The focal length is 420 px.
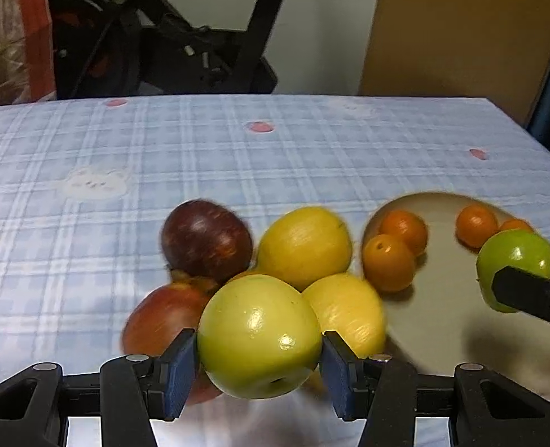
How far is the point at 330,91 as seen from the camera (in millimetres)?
1380

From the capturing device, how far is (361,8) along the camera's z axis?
1.19 meters

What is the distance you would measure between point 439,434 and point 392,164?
285 millimetres

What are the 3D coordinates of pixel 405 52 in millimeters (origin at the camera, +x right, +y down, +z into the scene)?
(221, -290, 653)

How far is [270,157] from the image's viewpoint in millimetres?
413

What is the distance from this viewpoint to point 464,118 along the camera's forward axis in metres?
0.56

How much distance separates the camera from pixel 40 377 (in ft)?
0.27

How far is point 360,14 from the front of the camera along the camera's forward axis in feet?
3.96

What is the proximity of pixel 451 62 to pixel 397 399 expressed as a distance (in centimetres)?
69.5

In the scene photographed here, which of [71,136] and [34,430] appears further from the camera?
[71,136]

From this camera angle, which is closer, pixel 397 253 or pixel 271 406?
pixel 271 406

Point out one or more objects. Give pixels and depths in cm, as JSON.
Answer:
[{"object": "table", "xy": [39, 197], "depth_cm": 33.2}]

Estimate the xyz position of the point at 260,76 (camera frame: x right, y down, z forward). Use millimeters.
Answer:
(-37, -409, 1131)

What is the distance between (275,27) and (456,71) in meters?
0.80

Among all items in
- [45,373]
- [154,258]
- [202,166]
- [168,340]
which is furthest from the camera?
[202,166]

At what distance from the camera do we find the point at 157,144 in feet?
1.35

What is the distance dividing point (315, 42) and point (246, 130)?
981 millimetres

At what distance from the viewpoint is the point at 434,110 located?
565 millimetres
